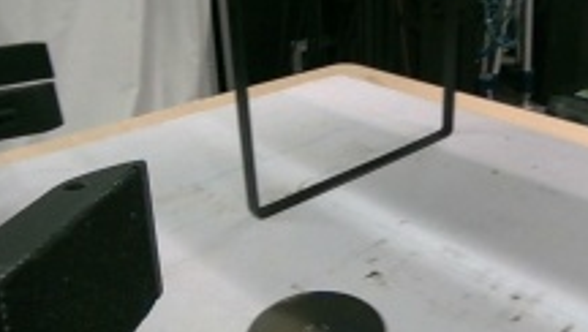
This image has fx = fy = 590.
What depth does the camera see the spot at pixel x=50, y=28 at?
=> 171.2 centimetres
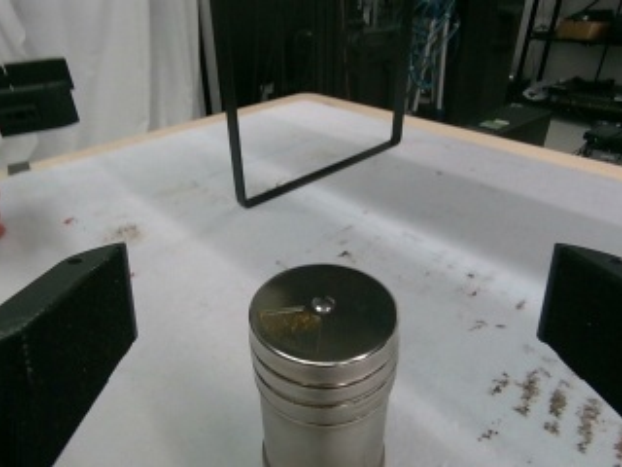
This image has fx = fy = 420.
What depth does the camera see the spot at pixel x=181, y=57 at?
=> 163.4 centimetres
